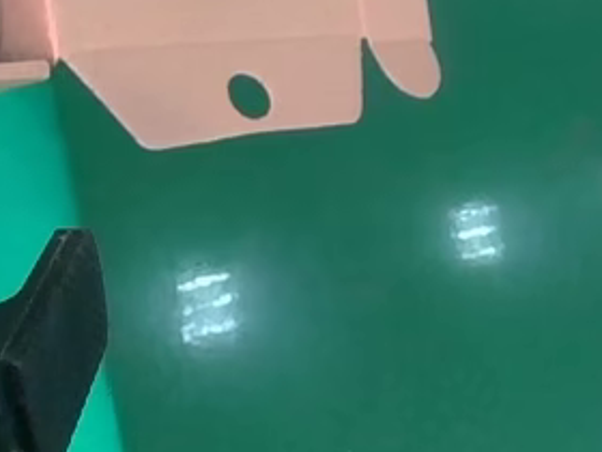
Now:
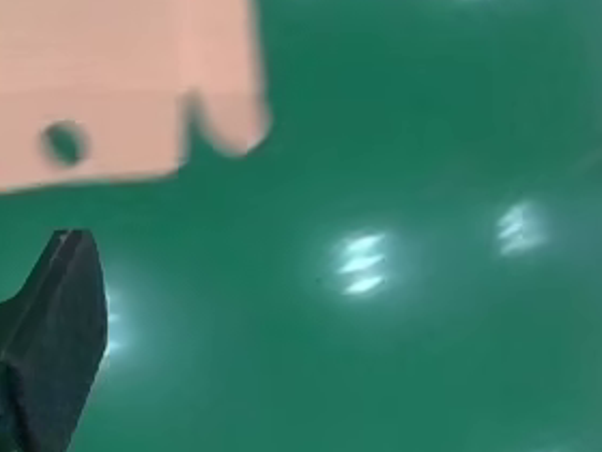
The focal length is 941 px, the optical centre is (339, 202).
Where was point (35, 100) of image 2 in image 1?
[217, 52]
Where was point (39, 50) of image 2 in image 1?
[216, 1]
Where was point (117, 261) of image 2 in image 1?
[286, 220]
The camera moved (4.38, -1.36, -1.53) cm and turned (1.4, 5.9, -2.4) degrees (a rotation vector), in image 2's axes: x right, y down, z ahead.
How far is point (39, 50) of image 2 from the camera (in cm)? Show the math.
In image 1: (216, 1)
Lens distortion: small
With the camera's turn undone = (216, 1) rotated by (-1.4, -5.9, 2.4) degrees = (125, 14)
Parallax in x = 125 - 39 = 86 px
Pixels from centre = 125 - 339 = -214 px
Depth = (focal length × move right - pixels from centre × move ahead) / parallax = (941 × 4.38 - (-214) × (-1.53)) / 86 = (4121.58 - 327.42) / 86 = 3794.16 / 86 = 44.1 cm
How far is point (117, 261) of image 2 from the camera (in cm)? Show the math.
In image 1: (286, 220)
Lens distortion: small
With the camera's turn undone = (286, 220) rotated by (-1.4, -5.9, 2.4) degrees = (187, 239)
Parallax in x = 187 - 117 = 70 px
Pixels from centre = 187 - 339 = -152 px
Depth = (focal length × move right - pixels from centre × move ahead) / parallax = (941 × 4.38 - (-152) × (-1.53)) / 70 = (4121.58 - 232.56) / 70 = 3889.02 / 70 = 55.6 cm
